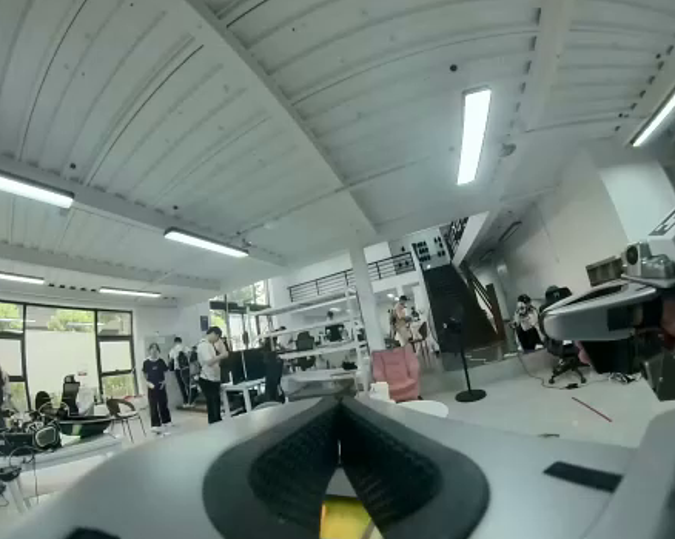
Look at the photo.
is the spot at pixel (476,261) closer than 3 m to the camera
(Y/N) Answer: N
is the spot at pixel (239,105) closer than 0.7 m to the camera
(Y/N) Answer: N
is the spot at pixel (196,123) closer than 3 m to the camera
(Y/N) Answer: Y
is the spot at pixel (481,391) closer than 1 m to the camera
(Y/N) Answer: N
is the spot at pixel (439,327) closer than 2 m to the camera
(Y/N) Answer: N
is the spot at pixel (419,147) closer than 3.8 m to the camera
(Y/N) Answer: Y
